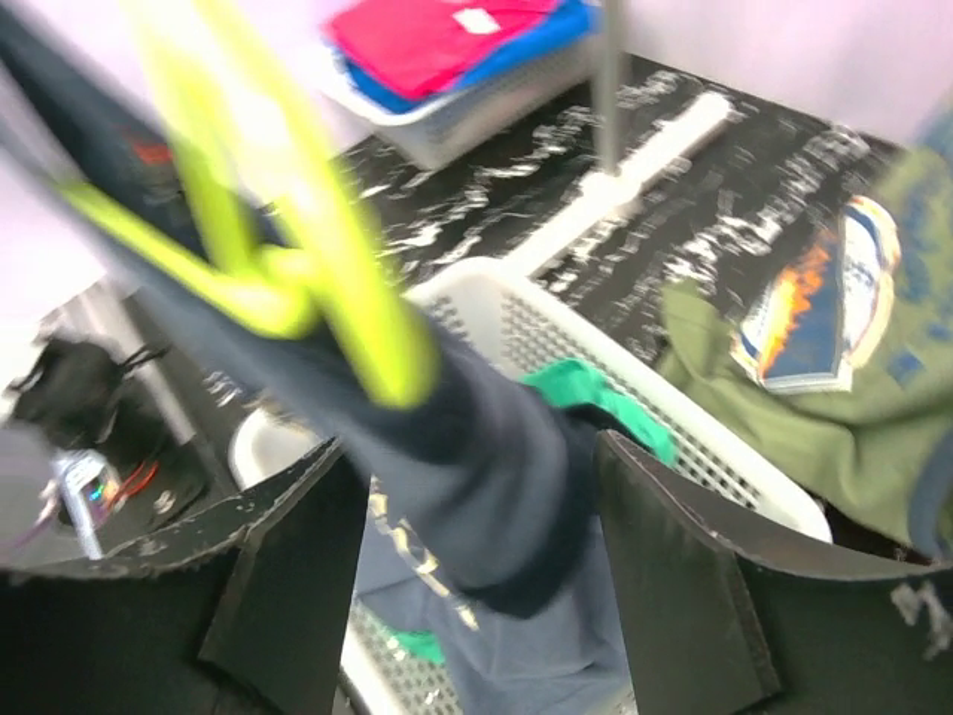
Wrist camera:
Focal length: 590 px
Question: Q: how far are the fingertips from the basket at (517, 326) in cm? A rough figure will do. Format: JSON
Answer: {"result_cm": 36}

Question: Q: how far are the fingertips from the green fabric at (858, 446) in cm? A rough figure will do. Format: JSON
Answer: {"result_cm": 32}

